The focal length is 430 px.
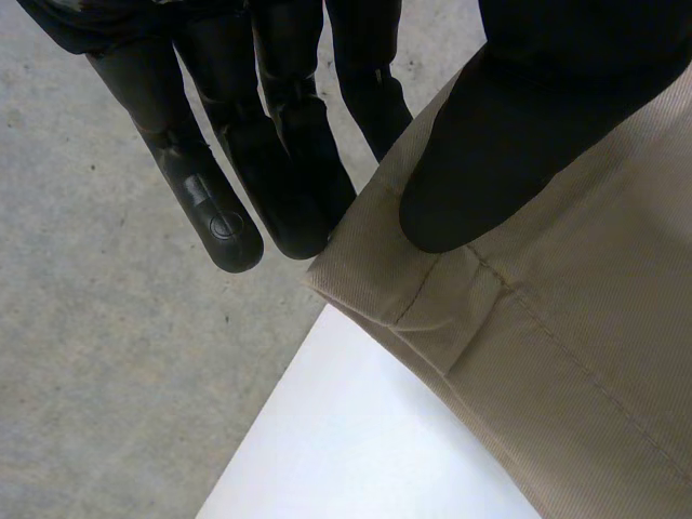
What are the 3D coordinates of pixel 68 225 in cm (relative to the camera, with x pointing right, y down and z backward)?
(-31.0, -4.2, -46.8)

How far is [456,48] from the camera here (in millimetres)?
601

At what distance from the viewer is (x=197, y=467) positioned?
0.53 metres

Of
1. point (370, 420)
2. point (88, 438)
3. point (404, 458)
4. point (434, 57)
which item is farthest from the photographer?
point (434, 57)

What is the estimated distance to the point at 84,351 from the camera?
48.2cm

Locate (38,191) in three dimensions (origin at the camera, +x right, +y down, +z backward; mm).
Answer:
(-335, -77, -457)

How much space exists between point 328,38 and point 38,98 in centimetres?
33.9

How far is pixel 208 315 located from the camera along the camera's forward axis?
522mm

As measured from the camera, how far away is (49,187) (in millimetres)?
460

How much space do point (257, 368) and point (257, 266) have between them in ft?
0.43

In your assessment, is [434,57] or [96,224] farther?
[434,57]

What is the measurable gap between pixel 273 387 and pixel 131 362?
0.17 m

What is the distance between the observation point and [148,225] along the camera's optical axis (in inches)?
19.44

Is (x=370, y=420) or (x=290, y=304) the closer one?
(x=370, y=420)

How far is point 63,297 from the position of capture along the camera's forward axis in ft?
1.55

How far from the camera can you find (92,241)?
0.48 metres

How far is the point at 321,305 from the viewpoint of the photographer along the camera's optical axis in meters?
0.56

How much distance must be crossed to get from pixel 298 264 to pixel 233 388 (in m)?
0.18

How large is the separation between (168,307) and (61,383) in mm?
141

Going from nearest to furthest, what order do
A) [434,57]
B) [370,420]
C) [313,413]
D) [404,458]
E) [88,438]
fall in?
[404,458]
[370,420]
[313,413]
[88,438]
[434,57]

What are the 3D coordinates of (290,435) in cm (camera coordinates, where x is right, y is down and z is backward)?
(-5.7, 17.4, -42.7)

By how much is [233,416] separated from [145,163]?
1.075 ft

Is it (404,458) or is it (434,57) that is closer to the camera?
(404,458)
